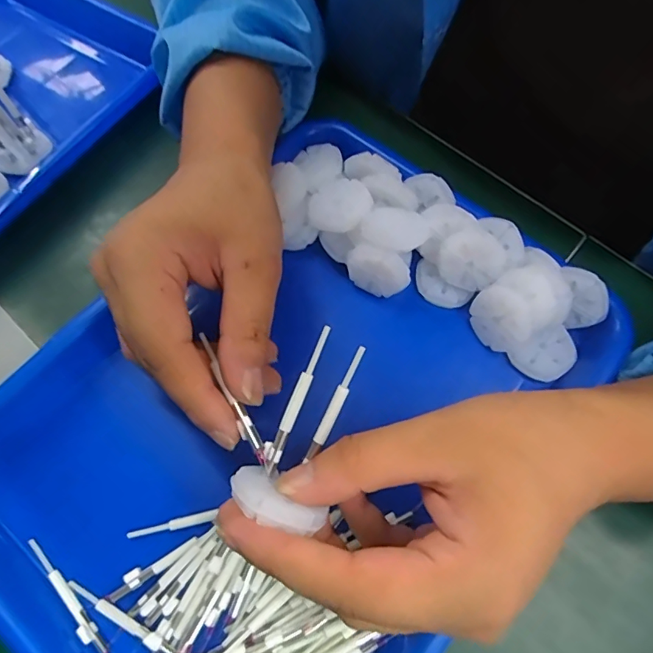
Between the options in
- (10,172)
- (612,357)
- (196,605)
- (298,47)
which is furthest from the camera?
(10,172)

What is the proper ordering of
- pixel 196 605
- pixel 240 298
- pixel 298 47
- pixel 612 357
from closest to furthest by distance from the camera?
pixel 240 298, pixel 196 605, pixel 612 357, pixel 298 47

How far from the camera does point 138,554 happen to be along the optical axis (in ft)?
0.801

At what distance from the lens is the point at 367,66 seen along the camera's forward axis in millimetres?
356

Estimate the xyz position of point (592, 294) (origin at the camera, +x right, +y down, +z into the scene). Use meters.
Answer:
(0.150, -0.018, 0.270)

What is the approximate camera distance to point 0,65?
0.363 m

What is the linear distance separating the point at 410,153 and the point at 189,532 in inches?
11.68

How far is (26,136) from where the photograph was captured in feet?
1.072

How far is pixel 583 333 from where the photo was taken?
0.284 metres

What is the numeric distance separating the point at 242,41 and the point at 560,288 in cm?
22.2

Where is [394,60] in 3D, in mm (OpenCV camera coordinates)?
(47, -186, 334)

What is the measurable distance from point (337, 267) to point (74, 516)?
204mm

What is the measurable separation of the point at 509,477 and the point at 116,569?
0.650ft

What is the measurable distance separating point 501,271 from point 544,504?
148mm

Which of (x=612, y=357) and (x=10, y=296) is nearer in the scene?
(x=612, y=357)

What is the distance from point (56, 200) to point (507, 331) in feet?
1.027

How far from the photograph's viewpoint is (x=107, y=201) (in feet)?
1.124

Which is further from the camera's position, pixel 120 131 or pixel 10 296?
pixel 120 131

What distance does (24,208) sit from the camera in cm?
32.8

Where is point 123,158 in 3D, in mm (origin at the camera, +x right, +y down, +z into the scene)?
(-151, -125, 357)

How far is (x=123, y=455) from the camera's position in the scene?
26.7 cm

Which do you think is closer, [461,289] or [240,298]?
[240,298]

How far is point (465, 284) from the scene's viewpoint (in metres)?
0.289
